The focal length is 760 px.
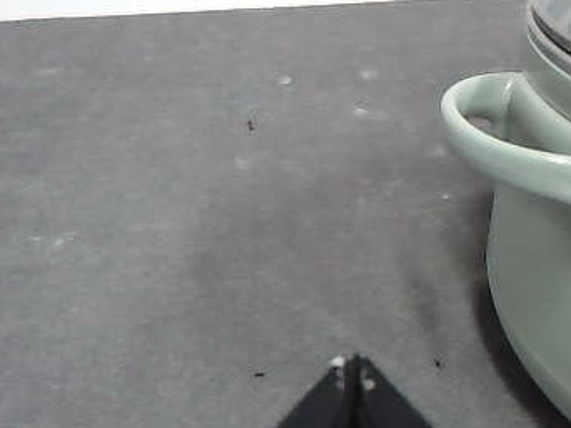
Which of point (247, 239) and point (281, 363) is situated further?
point (247, 239)

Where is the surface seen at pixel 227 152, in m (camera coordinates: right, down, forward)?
(-0.036, -0.038, 0.484)

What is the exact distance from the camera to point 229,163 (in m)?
0.472

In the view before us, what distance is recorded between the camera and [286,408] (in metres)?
0.291

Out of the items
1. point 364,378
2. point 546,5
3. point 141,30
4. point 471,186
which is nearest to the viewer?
point 364,378

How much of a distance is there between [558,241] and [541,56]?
0.058 metres

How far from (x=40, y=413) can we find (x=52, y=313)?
6.3 centimetres

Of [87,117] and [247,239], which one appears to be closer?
[247,239]

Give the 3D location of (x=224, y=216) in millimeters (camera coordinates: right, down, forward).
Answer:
(-33, 1, 417)

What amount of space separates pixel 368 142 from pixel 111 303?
0.202 metres

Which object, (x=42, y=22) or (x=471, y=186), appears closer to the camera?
(x=471, y=186)

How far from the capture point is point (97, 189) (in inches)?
17.83

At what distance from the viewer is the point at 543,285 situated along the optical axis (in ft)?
0.792

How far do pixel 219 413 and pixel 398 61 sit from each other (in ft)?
1.274

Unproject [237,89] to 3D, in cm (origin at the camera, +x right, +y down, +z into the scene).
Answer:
(-3.5, -9.3, 57.5)

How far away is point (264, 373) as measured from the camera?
1.012 ft

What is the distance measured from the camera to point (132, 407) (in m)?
0.298

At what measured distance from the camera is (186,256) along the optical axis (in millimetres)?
387

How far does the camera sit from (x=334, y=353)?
1.037 feet

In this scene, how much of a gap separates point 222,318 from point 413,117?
0.233 meters

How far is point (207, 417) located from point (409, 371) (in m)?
0.081

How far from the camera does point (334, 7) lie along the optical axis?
2.430ft

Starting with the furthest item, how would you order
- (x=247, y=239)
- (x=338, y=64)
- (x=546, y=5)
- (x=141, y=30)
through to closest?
1. (x=141, y=30)
2. (x=338, y=64)
3. (x=247, y=239)
4. (x=546, y=5)
